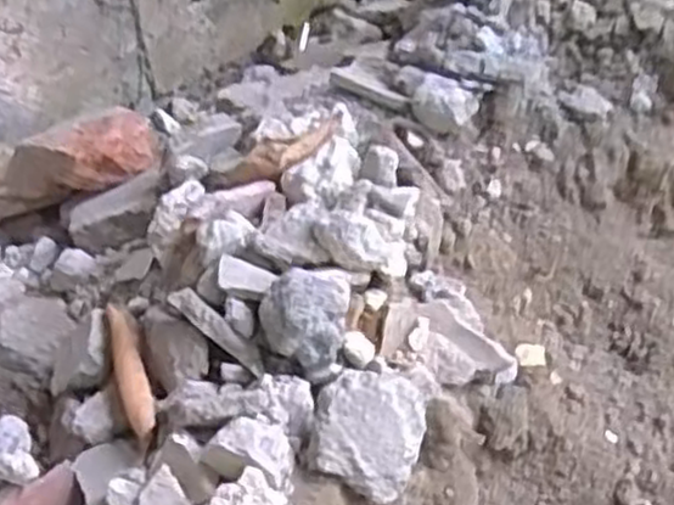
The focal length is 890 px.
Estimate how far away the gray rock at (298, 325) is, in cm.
51.6
